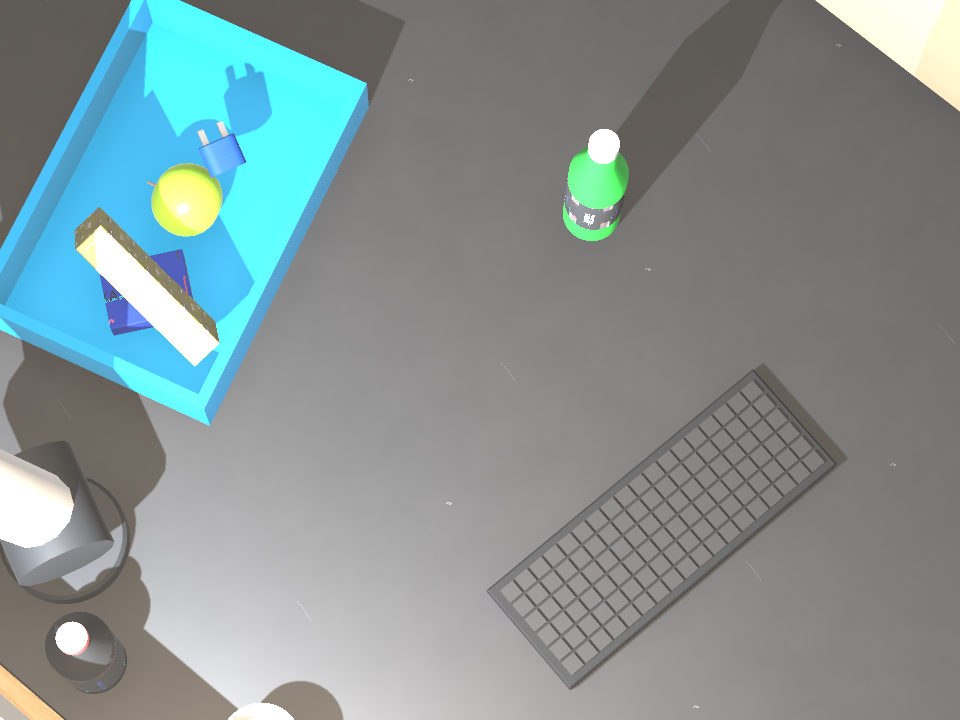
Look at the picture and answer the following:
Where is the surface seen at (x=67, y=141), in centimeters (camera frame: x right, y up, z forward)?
(-42.2, 22.3, 277.3)

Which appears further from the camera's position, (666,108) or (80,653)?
(666,108)

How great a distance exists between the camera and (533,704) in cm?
271.7

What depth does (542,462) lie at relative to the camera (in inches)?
109.31

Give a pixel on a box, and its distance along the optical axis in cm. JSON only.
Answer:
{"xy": [146, 286], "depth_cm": 267.5}

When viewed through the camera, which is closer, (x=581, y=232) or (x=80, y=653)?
(x=80, y=653)

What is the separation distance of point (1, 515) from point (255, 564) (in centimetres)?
42.4

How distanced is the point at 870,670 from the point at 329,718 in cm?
54.6

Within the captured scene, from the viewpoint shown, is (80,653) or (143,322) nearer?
(80,653)

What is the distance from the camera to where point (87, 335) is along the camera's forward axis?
2.799 m

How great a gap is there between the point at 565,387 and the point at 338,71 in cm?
40.1

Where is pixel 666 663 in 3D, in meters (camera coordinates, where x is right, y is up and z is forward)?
(0.188, -0.305, 2.729)

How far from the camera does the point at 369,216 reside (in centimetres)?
283.7

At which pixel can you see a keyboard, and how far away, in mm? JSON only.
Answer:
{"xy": [661, 529], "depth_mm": 2744}

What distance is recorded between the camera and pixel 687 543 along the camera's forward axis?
8.994ft

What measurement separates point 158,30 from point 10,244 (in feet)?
0.984

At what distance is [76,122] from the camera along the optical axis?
9.115 ft

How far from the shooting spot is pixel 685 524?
274.9 cm

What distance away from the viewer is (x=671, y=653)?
8.962ft
